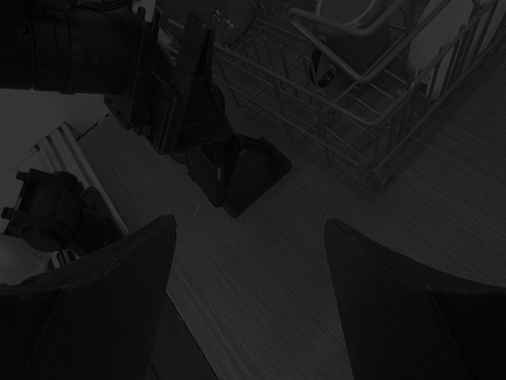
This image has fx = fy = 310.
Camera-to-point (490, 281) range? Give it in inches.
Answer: 12.2 inches
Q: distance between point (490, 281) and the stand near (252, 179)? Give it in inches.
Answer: 11.6 inches
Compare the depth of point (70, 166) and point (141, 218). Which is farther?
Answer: Point (70, 166)
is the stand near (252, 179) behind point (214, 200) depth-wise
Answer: Yes
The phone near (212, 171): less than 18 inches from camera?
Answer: Yes
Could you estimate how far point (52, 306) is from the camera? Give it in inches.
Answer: 2.4 inches
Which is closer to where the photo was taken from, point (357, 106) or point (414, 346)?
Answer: Point (414, 346)
